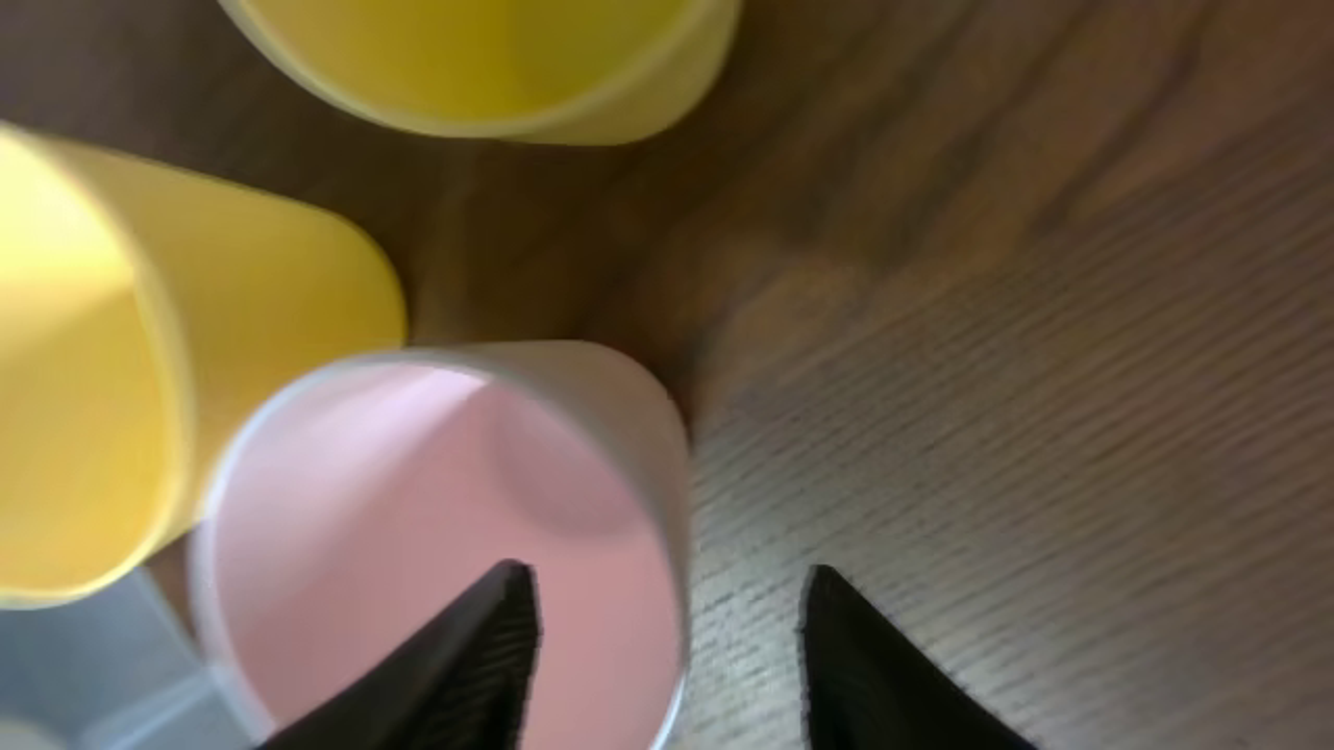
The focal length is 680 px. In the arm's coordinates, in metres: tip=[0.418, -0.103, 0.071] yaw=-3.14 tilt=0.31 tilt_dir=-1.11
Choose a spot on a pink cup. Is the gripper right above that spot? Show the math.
Pink cup: at (526, 459)
Where the gripper would land: (706, 463)
Gap right in the picture ≈ -0.046 m
Gap up in the picture ≈ 0.001 m
Picture right, in the arm's axes = (cos(yaw), sin(yaw)) = (cos(-3.14), sin(-3.14)) = (-1.000, -0.002)
Picture up, in the arm's axes = (-sin(yaw), cos(yaw)) = (0.002, -1.000)
Move = gap right * picture right + gap up * picture up = -0.046 * (-1.000, -0.002) + 0.001 * (0.002, -1.000) = (0.046, -0.001) m
New position = tip + move = (0.418, -0.103) + (0.046, -0.001) = (0.464, -0.104) m
Length of the move = sqrt(0.046^2 + (-0.001)^2) = 0.046 m
Lined up (within 0.02 m)? 0.046 >= 0.02, so no
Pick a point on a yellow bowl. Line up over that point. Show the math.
Yellow bowl: at (192, 288)
Where the gripper would land: (706, 463)
Gap right in the picture ≈ -0.072 m
Gap up in the picture ≈ 0.046 m
Picture right, in the arm's axes = (cos(yaw), sin(yaw)) = (cos(-3.14), sin(-3.14)) = (-1.000, -0.002)
Picture up, in the arm's axes = (-sin(yaw), cos(yaw)) = (0.002, -1.000)
Move = gap right * picture right + gap up * picture up = -0.072 * (-1.000, -0.002) + 0.046 * (0.002, -1.000) = (0.072, -0.046) m
New position = tip + move = (0.418, -0.103) + (0.072, -0.046) = (0.490, -0.149) m
Length of the move = sqrt(0.072^2 + (-0.046)^2) = 0.085 m
Lined up before the move (within 0.02 m)? 0.085 >= 0.02, so no
